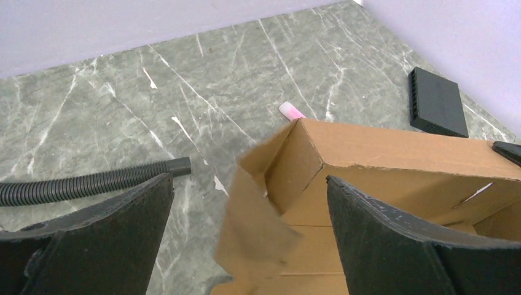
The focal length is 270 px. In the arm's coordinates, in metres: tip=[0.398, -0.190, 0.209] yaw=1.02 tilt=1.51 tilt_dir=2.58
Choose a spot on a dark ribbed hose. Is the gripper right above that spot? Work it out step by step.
Dark ribbed hose: at (22, 193)
Spot straight below the gripper: (219, 258)
Gap right in the picture ≈ -0.213 m
Gap up in the picture ≈ 0.045 m
Picture right, in the arm's axes = (cos(yaw), sin(yaw)) = (cos(1.02), sin(1.02)) = (0.523, 0.852)
Picture up, in the arm's axes = (-sin(yaw), cos(yaw)) = (-0.852, 0.523)
Move = gap right × picture right + gap up × picture up = -0.213 × (0.523, 0.852) + 0.045 × (-0.852, 0.523) = (-0.150, -0.158) m
Goal = tip + move = (0.398, -0.190) + (-0.150, -0.158) = (0.248, -0.348) m
Distance to move = √((-0.150)² + (-0.158)²) = 0.218 m
Lined up (within 0.02 m)? 0.218 ≥ 0.02, so no
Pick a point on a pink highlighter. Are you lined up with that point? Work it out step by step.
Pink highlighter: at (288, 110)
Spot straight below the gripper: (219, 258)
Gap right in the picture ≈ 0.087 m
Gap up in the picture ≈ 0.232 m
Picture right, in the arm's axes = (cos(yaw), sin(yaw)) = (cos(1.02), sin(1.02)) = (0.523, 0.852)
Picture up, in the arm's axes = (-sin(yaw), cos(yaw)) = (-0.852, 0.523)
Move = gap right × picture right + gap up × picture up = 0.087 × (0.523, 0.852) + 0.232 × (-0.852, 0.523) = (-0.152, 0.195) m
Goal = tip + move = (0.398, -0.190) + (-0.152, 0.195) = (0.246, 0.005) m
Distance to move = √((-0.152)² + 0.195²) = 0.247 m
Lined up (within 0.02 m)? 0.247 ≥ 0.02, so no
